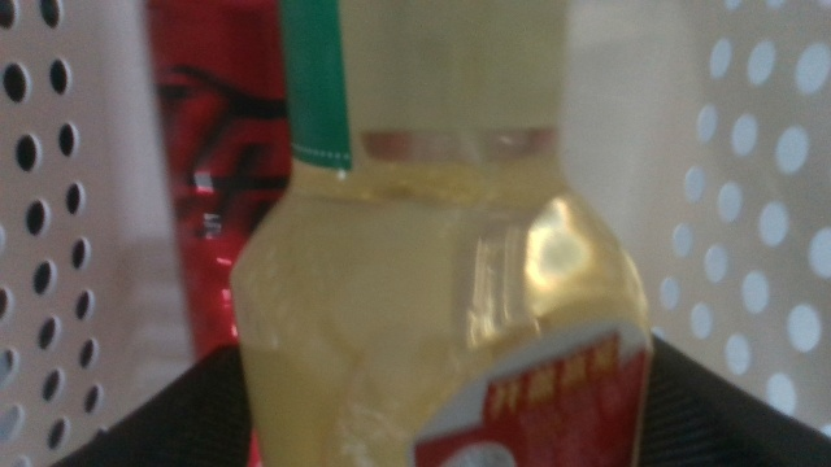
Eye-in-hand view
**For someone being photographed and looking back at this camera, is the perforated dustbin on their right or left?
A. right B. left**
B. left

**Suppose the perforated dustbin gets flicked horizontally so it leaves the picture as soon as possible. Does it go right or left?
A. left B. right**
B. right

